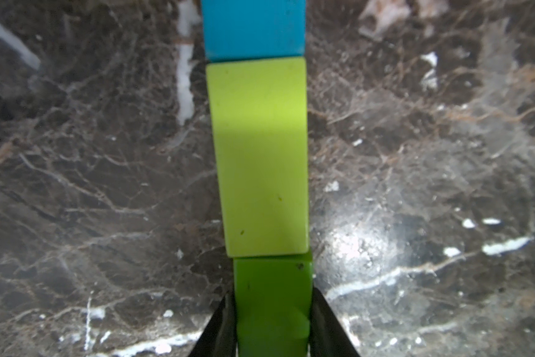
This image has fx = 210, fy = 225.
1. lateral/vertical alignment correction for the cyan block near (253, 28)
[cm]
left: 0.4, up: 9.7
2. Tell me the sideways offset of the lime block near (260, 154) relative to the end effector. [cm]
left: 0.3
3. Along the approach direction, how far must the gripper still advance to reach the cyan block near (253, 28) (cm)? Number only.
0.8
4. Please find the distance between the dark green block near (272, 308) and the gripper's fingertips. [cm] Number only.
1.7
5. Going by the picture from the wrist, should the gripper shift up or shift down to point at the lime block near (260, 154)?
up
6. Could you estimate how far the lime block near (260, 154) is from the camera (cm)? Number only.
6.7
